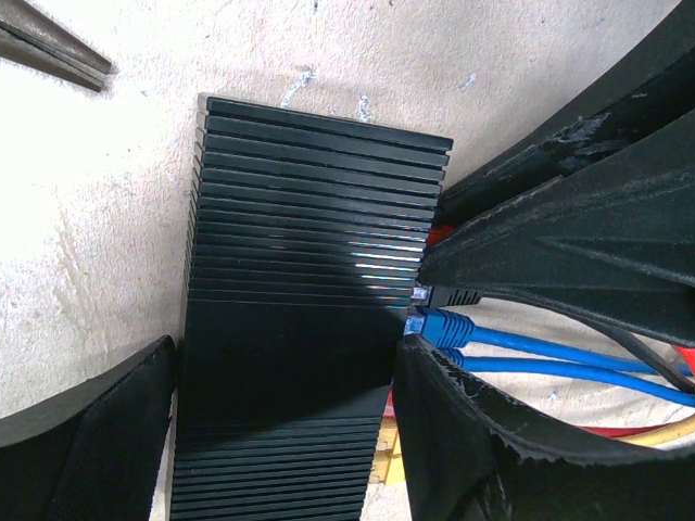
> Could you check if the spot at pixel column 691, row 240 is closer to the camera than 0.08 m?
nope
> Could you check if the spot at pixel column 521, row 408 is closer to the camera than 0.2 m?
yep
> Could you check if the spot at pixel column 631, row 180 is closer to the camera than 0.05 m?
nope
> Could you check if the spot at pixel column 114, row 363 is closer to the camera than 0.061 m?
nope
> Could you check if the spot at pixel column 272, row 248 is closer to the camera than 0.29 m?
yep
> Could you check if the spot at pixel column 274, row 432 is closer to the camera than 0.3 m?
yep
